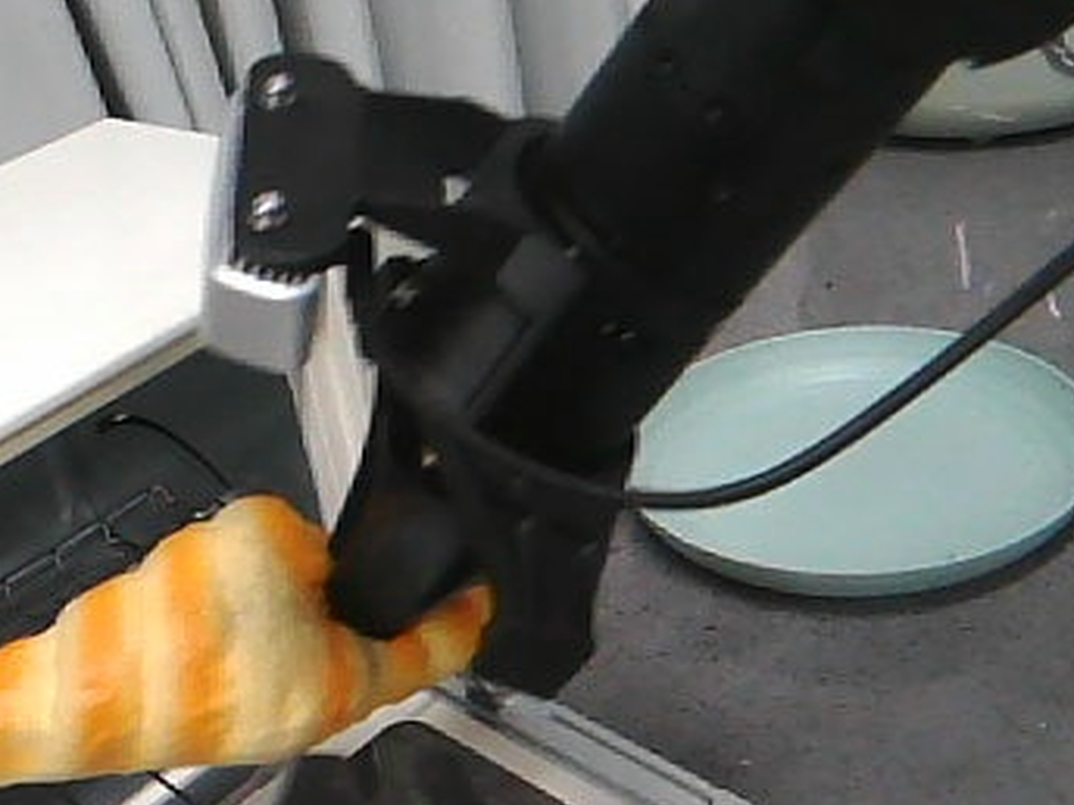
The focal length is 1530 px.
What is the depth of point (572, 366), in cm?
32.6
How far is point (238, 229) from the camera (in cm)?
30.8
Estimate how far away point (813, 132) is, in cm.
29.0
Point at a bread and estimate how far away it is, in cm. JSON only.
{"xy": [201, 659], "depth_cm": 36.3}
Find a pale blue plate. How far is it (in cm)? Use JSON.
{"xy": [985, 466], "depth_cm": 65.9}
